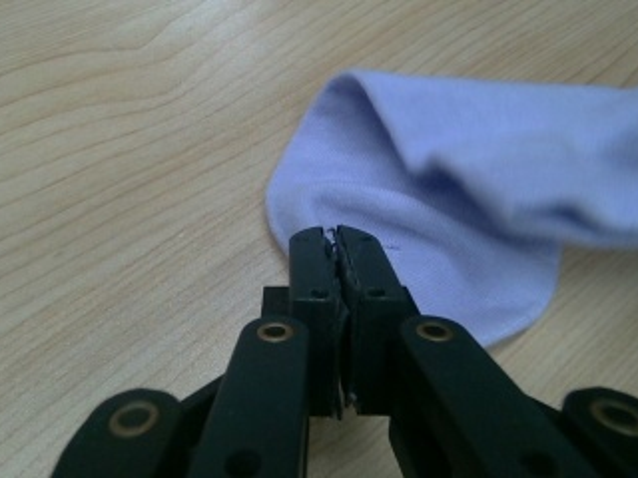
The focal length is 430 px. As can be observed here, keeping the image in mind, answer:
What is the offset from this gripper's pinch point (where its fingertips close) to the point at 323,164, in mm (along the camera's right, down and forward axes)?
(1, -28, 2)

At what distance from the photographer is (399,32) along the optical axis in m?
0.166

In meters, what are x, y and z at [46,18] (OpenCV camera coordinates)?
(-0.099, -0.080, 0.149)

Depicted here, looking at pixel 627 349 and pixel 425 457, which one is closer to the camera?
pixel 425 457

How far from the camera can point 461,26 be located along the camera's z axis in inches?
6.74

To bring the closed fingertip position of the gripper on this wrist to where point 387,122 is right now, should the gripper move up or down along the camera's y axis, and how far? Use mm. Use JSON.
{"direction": "up", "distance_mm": 38}

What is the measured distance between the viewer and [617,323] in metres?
0.120

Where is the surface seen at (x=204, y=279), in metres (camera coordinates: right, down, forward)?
(-0.030, 0.011, 0.112)

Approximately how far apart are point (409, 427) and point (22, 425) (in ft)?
0.275

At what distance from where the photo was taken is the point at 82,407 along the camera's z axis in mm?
94

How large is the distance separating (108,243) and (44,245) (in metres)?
0.017

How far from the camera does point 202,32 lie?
6.07 inches

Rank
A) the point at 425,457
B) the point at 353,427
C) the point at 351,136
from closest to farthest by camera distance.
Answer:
the point at 425,457 < the point at 353,427 < the point at 351,136

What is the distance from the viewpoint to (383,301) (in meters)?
0.074

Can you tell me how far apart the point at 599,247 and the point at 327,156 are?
83mm

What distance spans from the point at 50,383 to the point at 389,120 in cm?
10.6

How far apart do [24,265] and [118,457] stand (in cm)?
8.4

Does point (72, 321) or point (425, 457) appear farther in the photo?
point (72, 321)

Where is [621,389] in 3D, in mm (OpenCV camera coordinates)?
(74, 37, 112)

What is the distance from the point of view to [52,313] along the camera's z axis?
103 mm

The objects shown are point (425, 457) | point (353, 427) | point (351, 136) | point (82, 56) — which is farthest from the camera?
point (82, 56)

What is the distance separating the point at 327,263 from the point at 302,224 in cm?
1.9

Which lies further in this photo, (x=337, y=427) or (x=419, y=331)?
(x=337, y=427)

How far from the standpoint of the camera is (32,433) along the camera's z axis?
3.56 inches

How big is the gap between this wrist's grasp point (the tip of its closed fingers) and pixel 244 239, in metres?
0.023

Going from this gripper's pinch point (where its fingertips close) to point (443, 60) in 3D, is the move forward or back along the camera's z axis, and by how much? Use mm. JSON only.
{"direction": "forward", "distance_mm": 47}

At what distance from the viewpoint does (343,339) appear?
8.0 cm
